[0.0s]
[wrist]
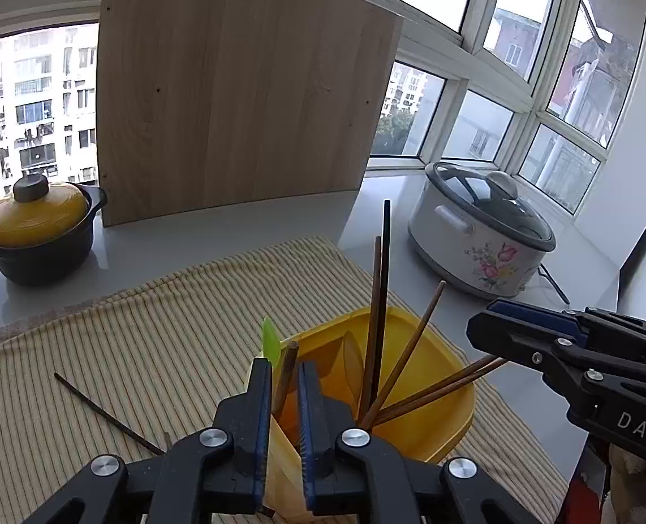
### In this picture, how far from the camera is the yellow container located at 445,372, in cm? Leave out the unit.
23.9

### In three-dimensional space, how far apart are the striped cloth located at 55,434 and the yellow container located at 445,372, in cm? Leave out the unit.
33.5

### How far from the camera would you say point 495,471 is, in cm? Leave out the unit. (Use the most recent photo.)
30.8

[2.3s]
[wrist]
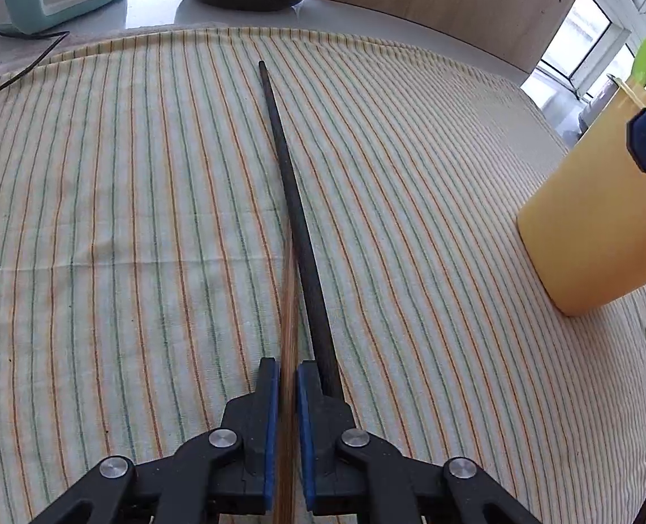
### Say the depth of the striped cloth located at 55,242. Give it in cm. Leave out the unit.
11.5

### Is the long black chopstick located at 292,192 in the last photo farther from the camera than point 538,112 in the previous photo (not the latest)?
nope

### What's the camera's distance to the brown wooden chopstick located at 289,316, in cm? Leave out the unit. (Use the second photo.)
13.5

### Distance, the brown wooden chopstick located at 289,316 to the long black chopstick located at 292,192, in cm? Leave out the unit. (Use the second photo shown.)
6.2

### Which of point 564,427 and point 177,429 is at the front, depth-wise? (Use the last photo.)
point 177,429

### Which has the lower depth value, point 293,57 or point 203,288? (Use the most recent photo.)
point 203,288

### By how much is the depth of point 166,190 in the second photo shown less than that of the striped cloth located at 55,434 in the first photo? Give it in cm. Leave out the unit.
6.5

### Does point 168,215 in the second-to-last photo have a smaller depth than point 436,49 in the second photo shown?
nope

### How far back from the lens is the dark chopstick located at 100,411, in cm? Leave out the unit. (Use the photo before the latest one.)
24.4

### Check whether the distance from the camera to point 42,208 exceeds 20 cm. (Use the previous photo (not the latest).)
yep

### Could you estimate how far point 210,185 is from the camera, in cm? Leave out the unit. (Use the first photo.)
54.5

